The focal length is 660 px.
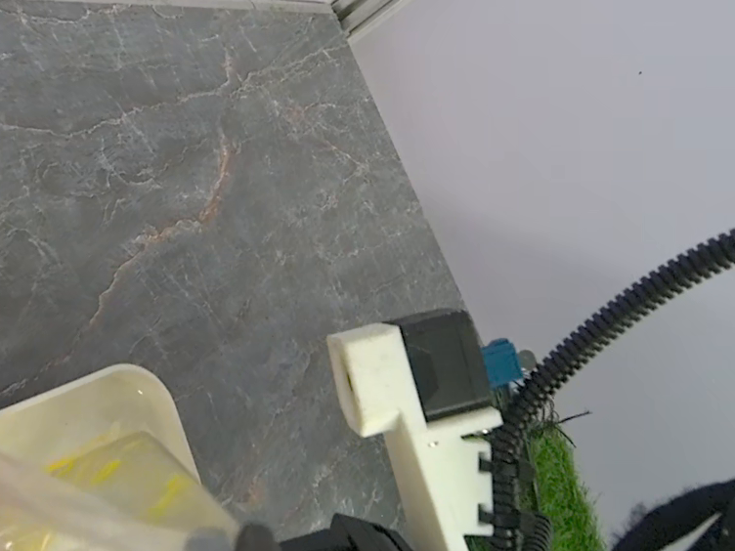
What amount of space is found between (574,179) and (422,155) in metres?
0.13

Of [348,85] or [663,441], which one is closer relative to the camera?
[348,85]

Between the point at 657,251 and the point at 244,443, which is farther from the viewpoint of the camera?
the point at 657,251

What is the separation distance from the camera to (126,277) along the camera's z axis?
0.35 m

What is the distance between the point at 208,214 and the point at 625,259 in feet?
1.21

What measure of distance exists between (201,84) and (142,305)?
0.558ft

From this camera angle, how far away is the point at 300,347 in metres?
0.44

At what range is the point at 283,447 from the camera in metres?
0.41

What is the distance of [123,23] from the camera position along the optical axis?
1.322 ft

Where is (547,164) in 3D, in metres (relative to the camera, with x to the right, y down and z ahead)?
(0.149, -0.094, 0.620)

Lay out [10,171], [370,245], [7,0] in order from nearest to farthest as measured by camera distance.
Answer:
1. [10,171]
2. [7,0]
3. [370,245]

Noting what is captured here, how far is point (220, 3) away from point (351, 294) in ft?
0.77

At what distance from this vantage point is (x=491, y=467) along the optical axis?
22.9 cm

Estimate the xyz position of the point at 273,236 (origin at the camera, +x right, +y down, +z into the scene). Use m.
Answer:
(-0.067, -0.026, 0.455)

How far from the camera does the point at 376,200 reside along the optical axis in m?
0.57

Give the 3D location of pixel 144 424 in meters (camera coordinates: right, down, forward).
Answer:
(-0.113, 0.070, 0.324)

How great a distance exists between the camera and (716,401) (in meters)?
0.61

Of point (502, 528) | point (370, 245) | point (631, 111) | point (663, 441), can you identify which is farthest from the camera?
point (663, 441)

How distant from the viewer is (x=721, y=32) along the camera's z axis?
543 mm

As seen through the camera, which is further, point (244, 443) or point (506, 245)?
point (506, 245)

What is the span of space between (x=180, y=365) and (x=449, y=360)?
0.19m

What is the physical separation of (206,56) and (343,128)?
148 millimetres

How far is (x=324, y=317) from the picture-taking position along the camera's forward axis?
471mm
